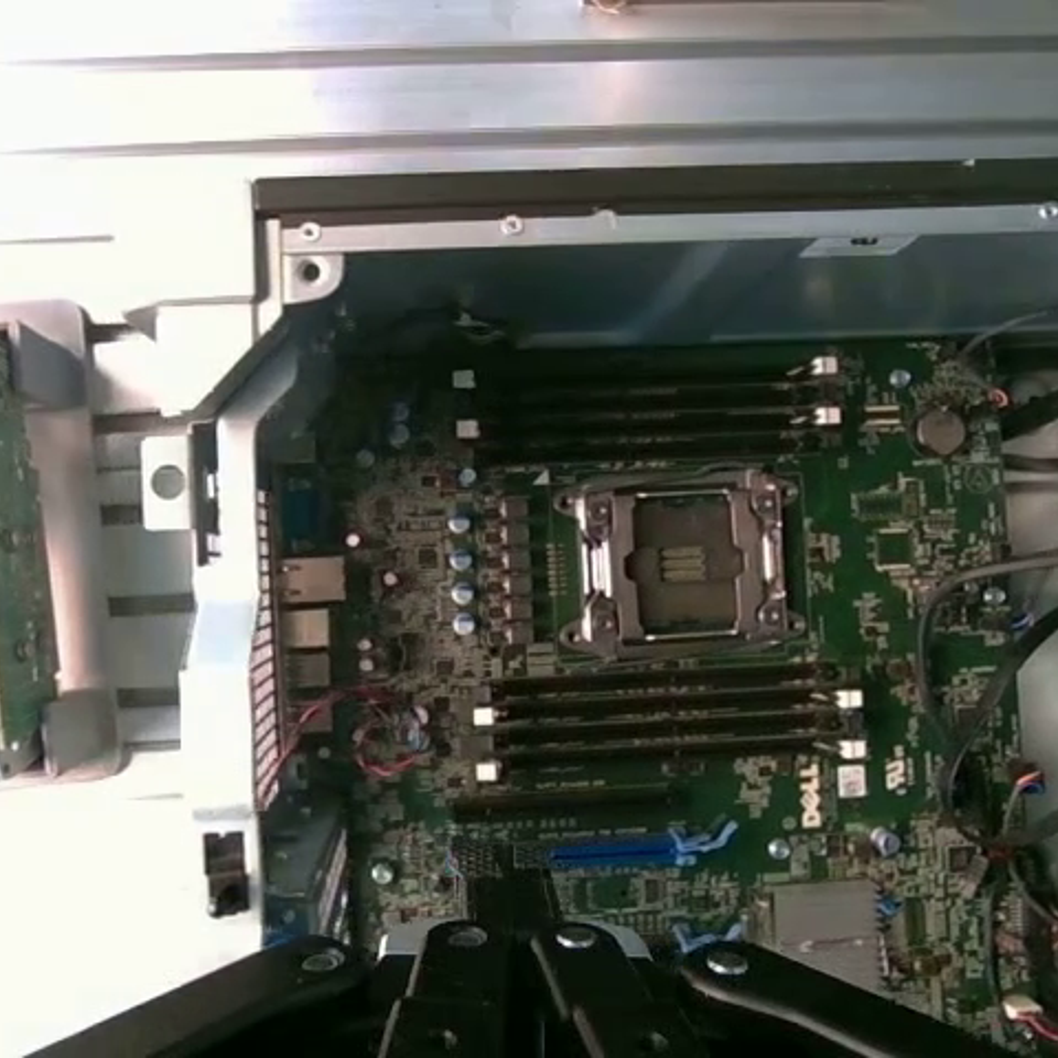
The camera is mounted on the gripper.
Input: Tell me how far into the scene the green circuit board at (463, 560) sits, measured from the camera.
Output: About 35.2 cm
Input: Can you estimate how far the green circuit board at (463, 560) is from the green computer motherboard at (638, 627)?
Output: About 7.6 cm
